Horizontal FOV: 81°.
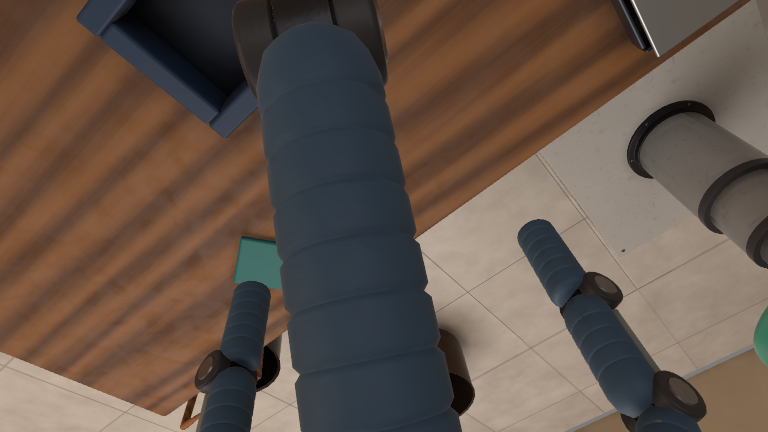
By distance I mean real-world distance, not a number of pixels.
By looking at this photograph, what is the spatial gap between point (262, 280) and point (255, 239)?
6.0cm

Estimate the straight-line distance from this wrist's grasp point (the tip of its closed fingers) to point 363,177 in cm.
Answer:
12.9

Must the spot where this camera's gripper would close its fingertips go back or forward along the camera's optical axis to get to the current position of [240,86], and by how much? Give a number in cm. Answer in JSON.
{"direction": "forward", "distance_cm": 20.7}

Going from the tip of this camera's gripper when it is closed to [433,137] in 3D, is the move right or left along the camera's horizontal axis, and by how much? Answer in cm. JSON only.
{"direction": "right", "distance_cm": 5.2}

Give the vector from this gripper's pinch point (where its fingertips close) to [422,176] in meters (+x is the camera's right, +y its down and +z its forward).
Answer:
(0.043, -0.033, 0.296)

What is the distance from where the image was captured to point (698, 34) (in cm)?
41.1

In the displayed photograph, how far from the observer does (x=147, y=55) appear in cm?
33.9

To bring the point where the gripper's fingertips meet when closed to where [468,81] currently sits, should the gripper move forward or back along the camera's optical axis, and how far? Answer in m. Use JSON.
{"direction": "forward", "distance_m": 0.240}

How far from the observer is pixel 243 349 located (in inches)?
6.52

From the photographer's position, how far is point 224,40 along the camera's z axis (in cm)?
36.9

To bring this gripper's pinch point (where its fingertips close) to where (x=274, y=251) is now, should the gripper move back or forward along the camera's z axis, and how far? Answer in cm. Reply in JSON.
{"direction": "forward", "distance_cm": 32.8}

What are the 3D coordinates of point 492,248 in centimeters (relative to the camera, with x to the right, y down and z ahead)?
(38.9, 11.7, 162.7)

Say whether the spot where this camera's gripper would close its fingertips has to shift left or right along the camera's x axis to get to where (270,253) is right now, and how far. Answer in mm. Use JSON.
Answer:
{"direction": "left", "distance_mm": 123}

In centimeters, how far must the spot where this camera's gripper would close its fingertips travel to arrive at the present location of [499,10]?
28.2

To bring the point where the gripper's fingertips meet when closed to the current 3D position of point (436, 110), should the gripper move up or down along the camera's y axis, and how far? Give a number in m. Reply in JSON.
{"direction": "up", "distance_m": 0.092}

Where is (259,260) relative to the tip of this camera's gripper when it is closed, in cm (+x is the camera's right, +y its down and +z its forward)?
(-13.7, 5.8, 33.4)

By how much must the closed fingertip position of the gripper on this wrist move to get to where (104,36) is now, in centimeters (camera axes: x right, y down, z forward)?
(-19.9, -12.1, 15.2)

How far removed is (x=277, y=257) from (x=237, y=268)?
0.158 feet

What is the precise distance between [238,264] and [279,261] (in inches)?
1.80

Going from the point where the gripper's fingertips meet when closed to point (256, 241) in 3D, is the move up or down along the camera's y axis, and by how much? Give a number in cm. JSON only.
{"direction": "down", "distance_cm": 3.6}
